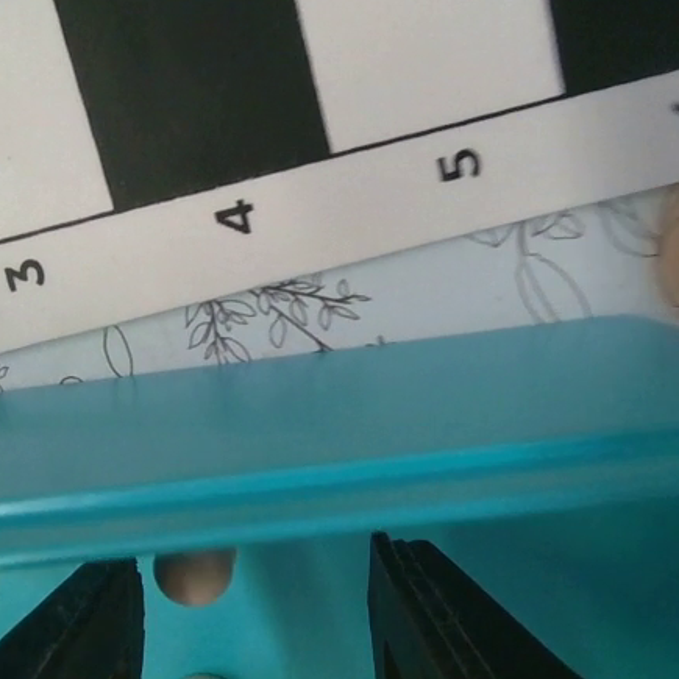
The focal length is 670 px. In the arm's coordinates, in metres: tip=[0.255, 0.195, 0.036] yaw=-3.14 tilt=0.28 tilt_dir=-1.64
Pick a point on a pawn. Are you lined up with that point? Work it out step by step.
Pawn: at (194, 576)
Going straight down, the gripper lands at: (269, 508)
Offset right in the image ≈ -0.011 m
Offset up in the image ≈ 0.001 m
Image right, in the arm's axes = (cos(yaw), sin(yaw)) = (cos(-3.14), sin(-3.14)) = (-1.000, -0.002)
Image up, in the arm's axes = (-sin(yaw), cos(yaw)) = (0.002, -1.000)
Move = offset right * image right + offset up * image up = -0.011 * (-1.000, -0.002) + 0.001 * (0.002, -1.000) = (0.011, -0.001) m
Target = tip + move = (0.255, 0.195) + (0.011, -0.001) = (0.266, 0.194) m
Distance to move = sqrt(0.011^2 + (-0.001)^2) = 0.011 m
Lined up (within 0.02 m)? 0.011 < 0.02, so yes
